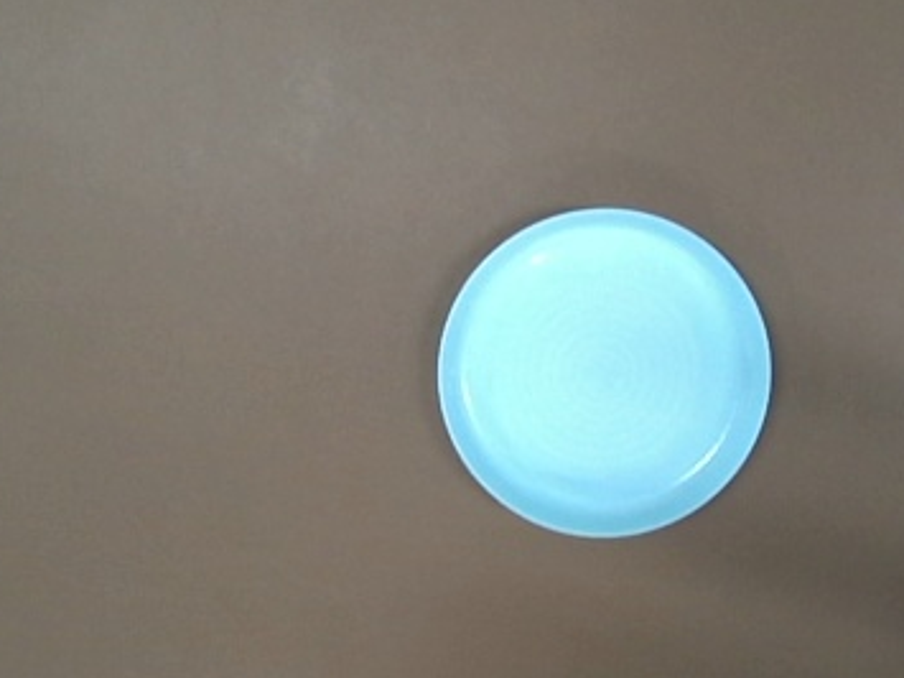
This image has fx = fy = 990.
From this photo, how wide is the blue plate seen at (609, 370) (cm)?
About 18.8cm

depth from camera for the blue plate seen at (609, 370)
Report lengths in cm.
About 56.7cm

